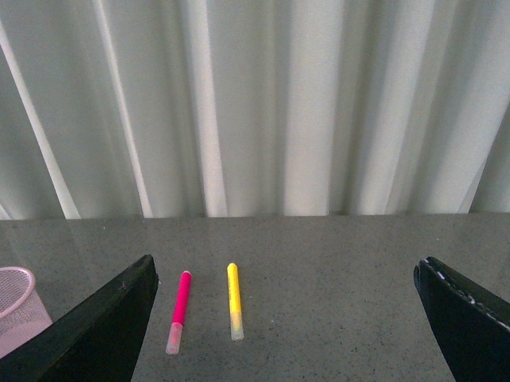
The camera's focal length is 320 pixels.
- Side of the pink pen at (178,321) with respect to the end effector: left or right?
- Left
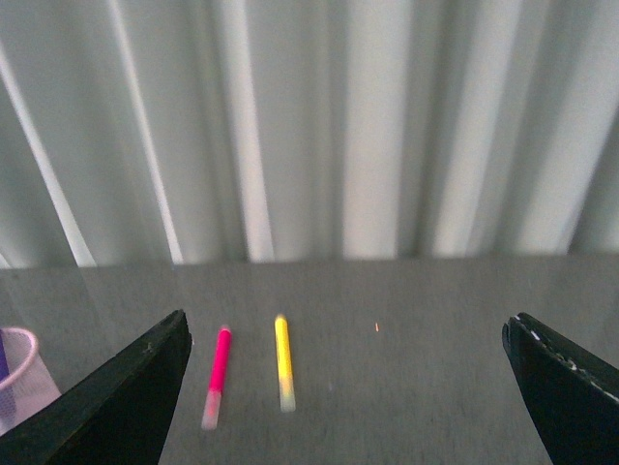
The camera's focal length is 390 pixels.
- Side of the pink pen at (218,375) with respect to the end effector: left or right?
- Left
